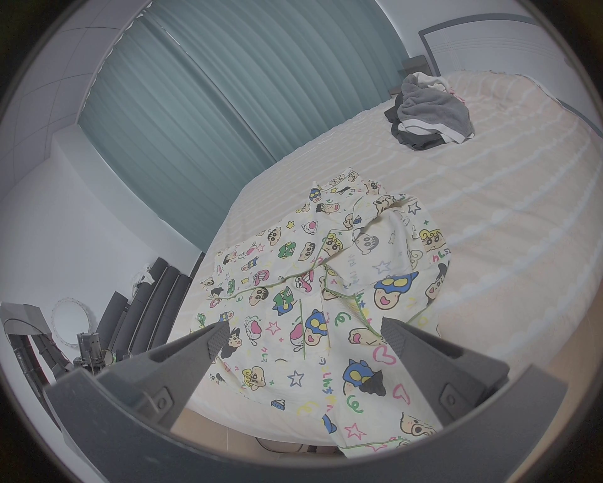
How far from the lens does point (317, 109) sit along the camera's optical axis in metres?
1.171

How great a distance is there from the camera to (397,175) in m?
0.322

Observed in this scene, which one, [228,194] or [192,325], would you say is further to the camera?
[228,194]

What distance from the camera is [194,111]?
107.7 cm

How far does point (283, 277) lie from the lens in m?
0.319

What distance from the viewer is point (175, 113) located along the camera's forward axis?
1046 millimetres

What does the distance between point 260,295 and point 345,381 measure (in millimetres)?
222

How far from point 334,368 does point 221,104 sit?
1.785 metres

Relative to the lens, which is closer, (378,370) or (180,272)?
(378,370)

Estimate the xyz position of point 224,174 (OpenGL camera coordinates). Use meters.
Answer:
(-0.798, 0.698, -1.548)

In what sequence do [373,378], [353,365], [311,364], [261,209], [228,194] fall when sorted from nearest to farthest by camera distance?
[373,378] < [353,365] < [311,364] < [261,209] < [228,194]

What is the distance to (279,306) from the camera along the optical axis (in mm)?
276

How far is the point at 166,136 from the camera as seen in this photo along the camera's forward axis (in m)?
1.179

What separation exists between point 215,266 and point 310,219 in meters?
0.381

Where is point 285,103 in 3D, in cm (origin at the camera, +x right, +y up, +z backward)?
(-13.1, 117.2, -112.5)

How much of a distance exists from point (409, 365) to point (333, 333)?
0.135m

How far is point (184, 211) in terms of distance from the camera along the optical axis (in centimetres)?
178.3

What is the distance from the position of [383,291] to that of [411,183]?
24.9 cm

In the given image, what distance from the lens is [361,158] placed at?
470 millimetres

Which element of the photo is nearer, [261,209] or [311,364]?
[311,364]

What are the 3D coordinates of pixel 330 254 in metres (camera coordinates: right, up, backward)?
(0.050, -0.022, -0.273)

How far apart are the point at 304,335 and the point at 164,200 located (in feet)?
7.521

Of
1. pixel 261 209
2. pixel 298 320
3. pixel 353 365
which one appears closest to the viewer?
pixel 353 365
